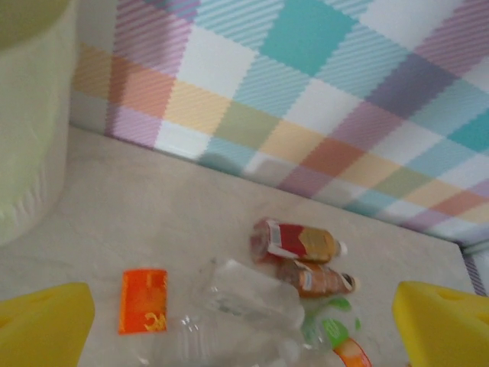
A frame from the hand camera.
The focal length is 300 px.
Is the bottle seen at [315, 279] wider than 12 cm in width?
No.
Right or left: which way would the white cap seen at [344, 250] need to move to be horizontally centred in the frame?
Left.
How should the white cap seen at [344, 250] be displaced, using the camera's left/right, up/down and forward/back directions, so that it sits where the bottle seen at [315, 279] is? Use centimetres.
7.5 cm left; 2.9 cm down; 8.0 cm back.
